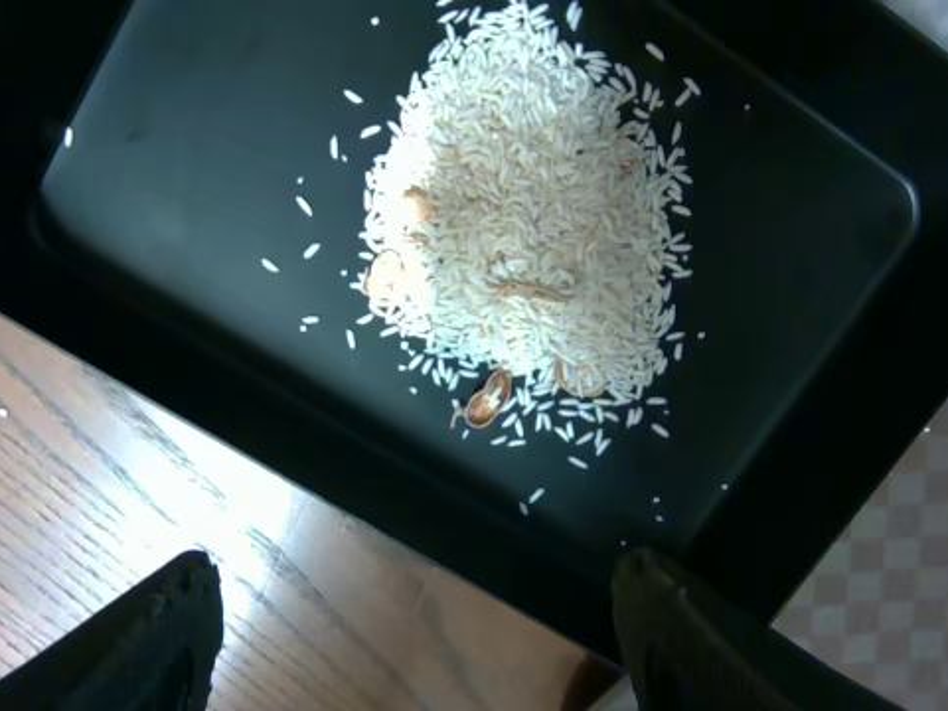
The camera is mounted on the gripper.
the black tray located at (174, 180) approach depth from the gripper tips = 133 millimeters.
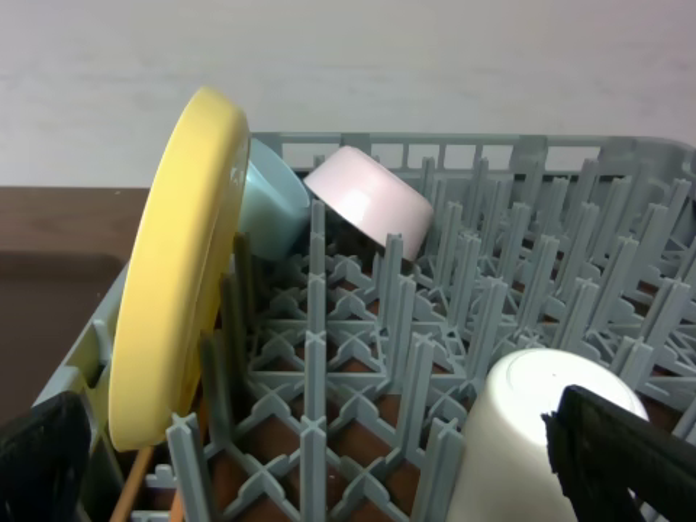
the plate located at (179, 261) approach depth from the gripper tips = 81 millimeters.
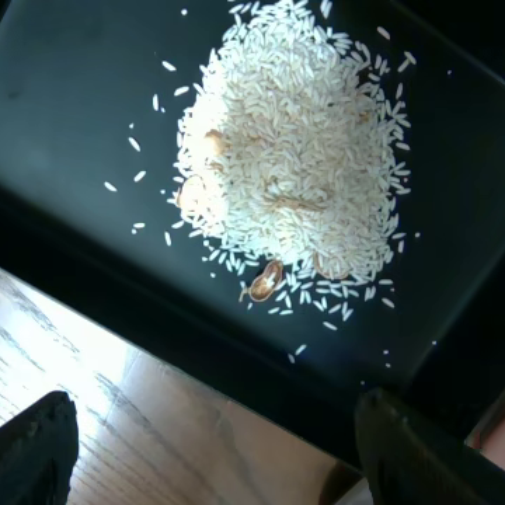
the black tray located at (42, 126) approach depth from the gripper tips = 133 millimeters.
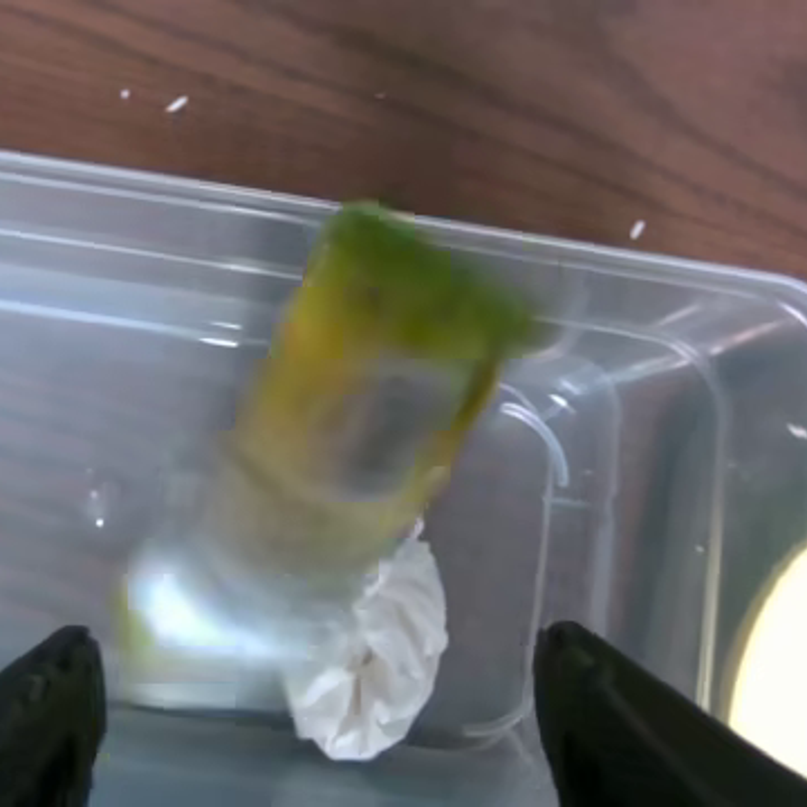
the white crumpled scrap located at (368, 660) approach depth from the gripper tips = 72 millimeters.
